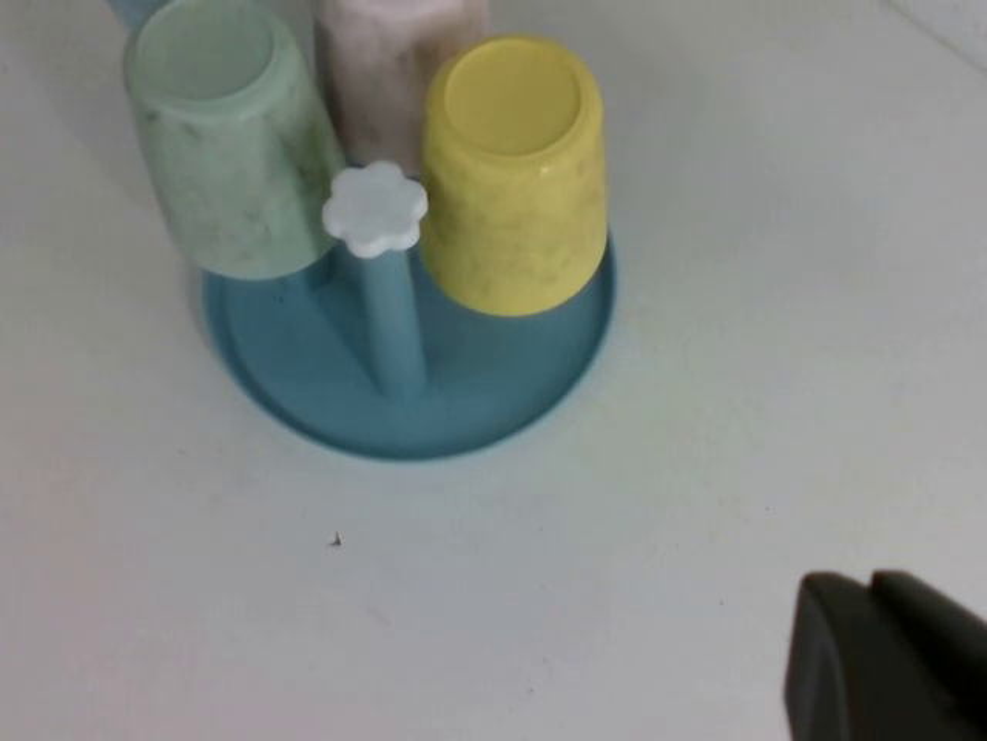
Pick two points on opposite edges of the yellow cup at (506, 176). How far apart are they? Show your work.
Actual size ~ 6.2 cm
Opposite edges: (423, 176), (603, 176)
Apparent size = 603 - 423 = 180 px
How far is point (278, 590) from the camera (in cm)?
38.9
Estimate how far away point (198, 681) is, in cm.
37.5
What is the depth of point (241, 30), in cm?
30.5
